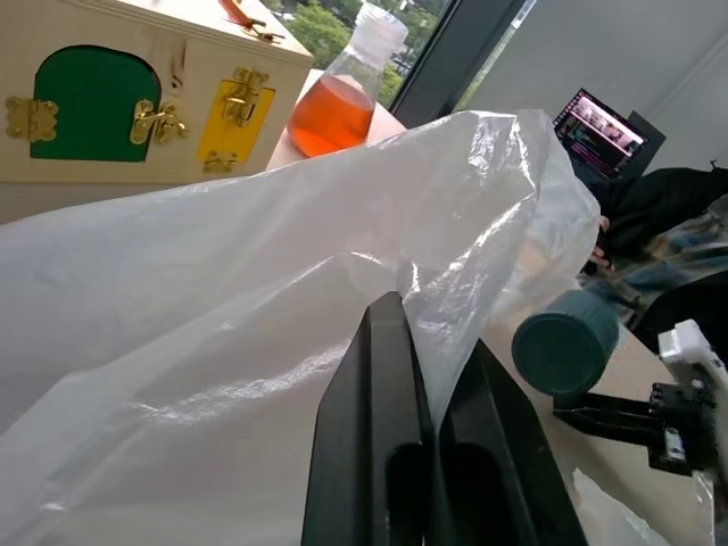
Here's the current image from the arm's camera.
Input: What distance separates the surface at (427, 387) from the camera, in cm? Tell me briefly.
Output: About 6.5cm.
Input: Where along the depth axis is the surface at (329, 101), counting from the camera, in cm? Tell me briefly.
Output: Roughly 44.7cm from the viewpoint.
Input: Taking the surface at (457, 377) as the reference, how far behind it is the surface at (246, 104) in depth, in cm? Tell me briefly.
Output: The surface at (246, 104) is farther by 24.9cm.
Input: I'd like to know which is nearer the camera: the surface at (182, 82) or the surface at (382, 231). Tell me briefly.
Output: The surface at (382, 231) is the nearer one.
